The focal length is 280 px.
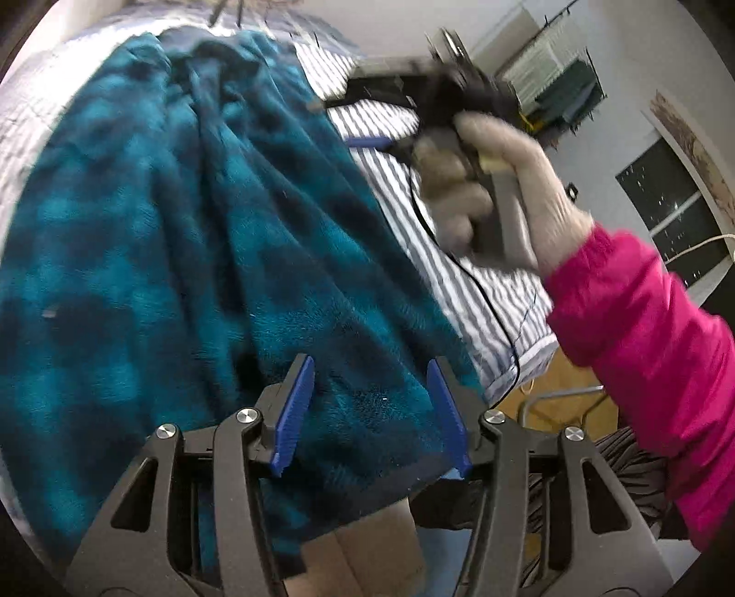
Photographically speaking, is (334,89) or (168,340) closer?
(168,340)

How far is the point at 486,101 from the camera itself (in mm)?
162

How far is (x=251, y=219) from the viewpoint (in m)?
0.15

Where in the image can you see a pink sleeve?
(643, 331)

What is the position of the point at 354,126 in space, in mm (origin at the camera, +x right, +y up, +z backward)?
(-17, 224, -344)

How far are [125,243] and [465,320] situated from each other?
0.909 feet

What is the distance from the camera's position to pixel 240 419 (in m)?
0.07

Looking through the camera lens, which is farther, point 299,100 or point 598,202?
point 598,202

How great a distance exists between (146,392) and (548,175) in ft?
0.88

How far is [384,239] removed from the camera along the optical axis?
201 mm

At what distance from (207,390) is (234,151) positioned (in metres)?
0.15

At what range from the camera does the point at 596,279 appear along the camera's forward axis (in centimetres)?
15.6

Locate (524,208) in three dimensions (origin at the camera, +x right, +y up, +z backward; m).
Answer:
(0.114, 0.059, -0.176)

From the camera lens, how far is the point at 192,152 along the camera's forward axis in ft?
0.47

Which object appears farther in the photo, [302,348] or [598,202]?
[598,202]

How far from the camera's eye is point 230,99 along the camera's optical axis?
20.1 cm

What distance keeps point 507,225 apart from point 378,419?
0.497ft

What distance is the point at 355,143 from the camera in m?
0.27
